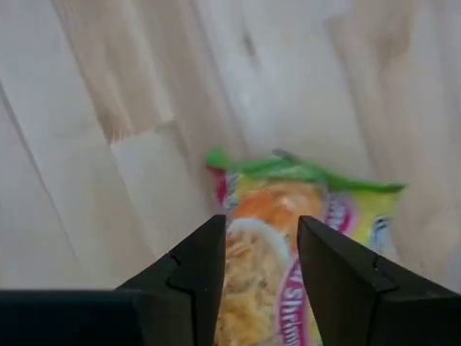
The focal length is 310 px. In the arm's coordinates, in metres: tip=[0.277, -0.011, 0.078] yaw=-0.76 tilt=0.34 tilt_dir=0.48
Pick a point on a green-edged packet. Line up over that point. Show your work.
Green-edged packet: at (296, 208)
Where the gripper would land: (243, 207)
Gap right in the picture ≈ 0.028 m
Gap up in the picture ≈ -0.001 m
Picture right, in the arm's axes = (cos(yaw), sin(yaw)) = (cos(-0.76), sin(-0.76)) = (0.725, -0.689)
Picture up, in the arm's axes = (-sin(yaw), cos(yaw)) = (0.689, 0.725)
Move = gap right × picture right + gap up × picture up = 0.028 × (0.725, -0.689) + (-0.001) × (0.689, 0.725) = (0.020, -0.020) m
Target = tip + move = (0.277, -0.011) + (0.020, -0.020) = (0.297, -0.031) m
Distance to move = √(0.020² + (-0.020)²) = 0.028 m
Lined up to begin with (within 0.02 m)? 0.028 ≥ 0.02, so no
